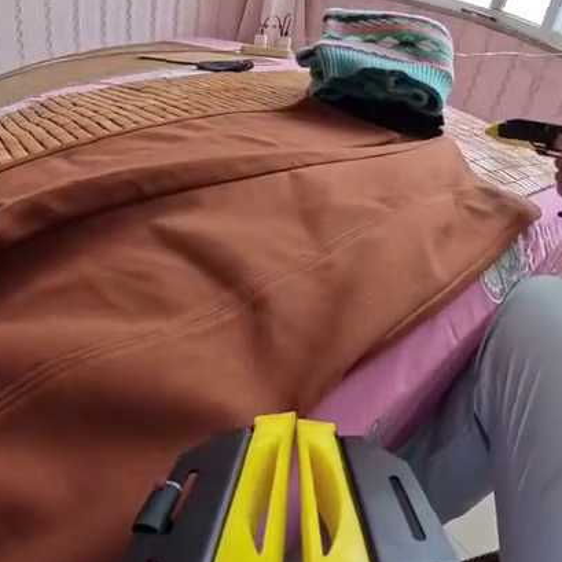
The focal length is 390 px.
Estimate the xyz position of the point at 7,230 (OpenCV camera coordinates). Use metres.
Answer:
(-0.224, -0.059, 0.287)

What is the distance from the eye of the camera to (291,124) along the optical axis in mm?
737

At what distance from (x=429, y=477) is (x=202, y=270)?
46.9 centimetres

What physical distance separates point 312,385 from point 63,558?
195 mm

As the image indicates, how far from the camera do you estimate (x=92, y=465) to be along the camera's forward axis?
18.0 centimetres

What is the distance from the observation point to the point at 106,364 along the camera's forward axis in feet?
0.702

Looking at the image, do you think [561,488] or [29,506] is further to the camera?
[561,488]

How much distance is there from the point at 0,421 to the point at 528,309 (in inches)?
20.66

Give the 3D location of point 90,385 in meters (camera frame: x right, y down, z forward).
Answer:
(-0.111, 0.053, 0.204)

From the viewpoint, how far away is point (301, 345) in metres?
0.282

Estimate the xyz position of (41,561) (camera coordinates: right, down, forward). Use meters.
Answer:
(-0.124, 0.125, 0.135)

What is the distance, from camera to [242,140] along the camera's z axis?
0.621 meters

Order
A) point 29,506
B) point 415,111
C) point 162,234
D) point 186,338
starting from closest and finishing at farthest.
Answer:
point 29,506 → point 186,338 → point 162,234 → point 415,111

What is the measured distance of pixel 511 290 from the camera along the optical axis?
1.539ft

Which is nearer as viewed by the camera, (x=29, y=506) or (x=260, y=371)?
(x=29, y=506)

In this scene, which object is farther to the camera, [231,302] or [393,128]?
[393,128]

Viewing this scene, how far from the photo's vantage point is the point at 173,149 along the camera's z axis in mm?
574

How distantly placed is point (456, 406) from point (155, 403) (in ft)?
1.397

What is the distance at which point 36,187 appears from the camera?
0.460 meters

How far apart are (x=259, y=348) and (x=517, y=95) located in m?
2.087

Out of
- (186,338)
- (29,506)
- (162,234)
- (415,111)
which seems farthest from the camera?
(415,111)

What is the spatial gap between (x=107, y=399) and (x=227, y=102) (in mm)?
802

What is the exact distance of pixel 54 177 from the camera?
485 millimetres
